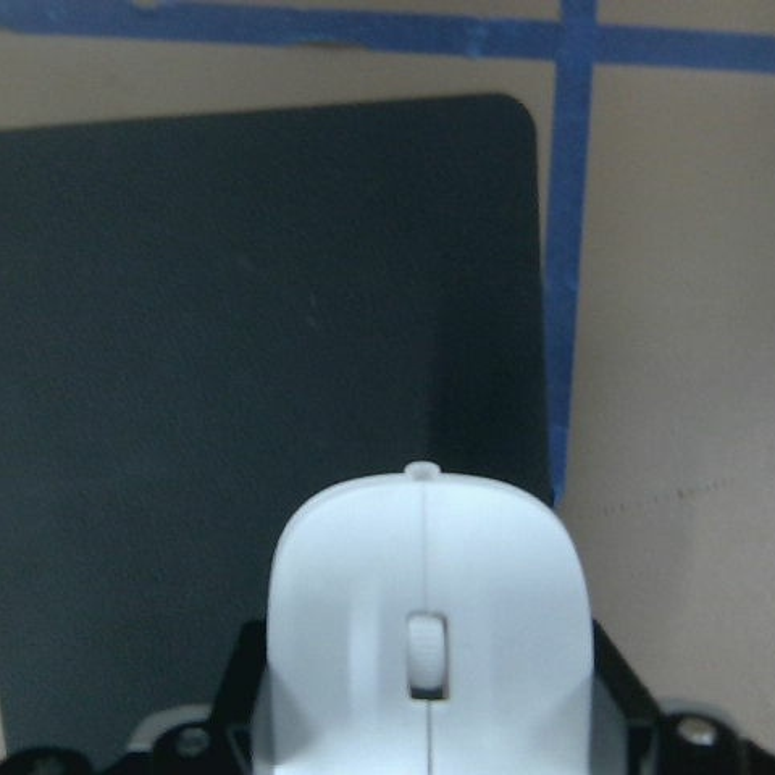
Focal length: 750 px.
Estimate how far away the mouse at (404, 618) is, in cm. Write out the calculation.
Actual size ≈ 5.5 cm
Endpoints: (268, 618), (590, 618)
Apparent size = 590 - 268 = 322 px
Distance from the camera = focal length · actual size / apparent size = 750 · 5.5 / 322 = 12.8 cm
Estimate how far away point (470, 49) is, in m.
0.195
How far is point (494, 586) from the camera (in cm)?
12.7
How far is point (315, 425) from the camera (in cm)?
20.7
